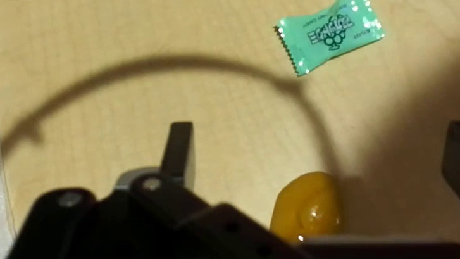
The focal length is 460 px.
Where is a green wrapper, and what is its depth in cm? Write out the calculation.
Location: (329, 33)
Edge pixels: (286, 49), (372, 8)
Size in the image = √((372 − 286)² + (49 − 8)²) = 95 px
Real size ≈ 5.7 cm
Distance = focal length × real size / size in the image = 460 × 5.7 / 95 = 27.6 cm
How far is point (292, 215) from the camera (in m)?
0.24
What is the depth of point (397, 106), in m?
0.27
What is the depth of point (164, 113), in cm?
27.7
